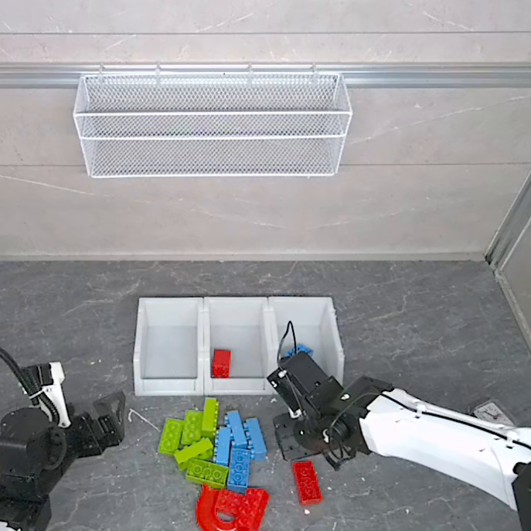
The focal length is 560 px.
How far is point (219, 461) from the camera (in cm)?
90.5
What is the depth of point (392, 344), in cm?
109.3
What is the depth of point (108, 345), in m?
1.090
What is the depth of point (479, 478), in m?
0.525
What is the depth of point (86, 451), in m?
0.777
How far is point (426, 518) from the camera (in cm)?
88.0
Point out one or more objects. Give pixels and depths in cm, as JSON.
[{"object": "long red lego brick", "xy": [307, 480], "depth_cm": 90.2}, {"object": "red arch lego piece", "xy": [212, 525], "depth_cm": 86.3}, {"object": "red lego brick on arch", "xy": [250, 506], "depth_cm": 86.1}]
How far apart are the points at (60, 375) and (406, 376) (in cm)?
62.9
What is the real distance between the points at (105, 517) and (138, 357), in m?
0.264
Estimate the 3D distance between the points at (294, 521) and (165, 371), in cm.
34.4
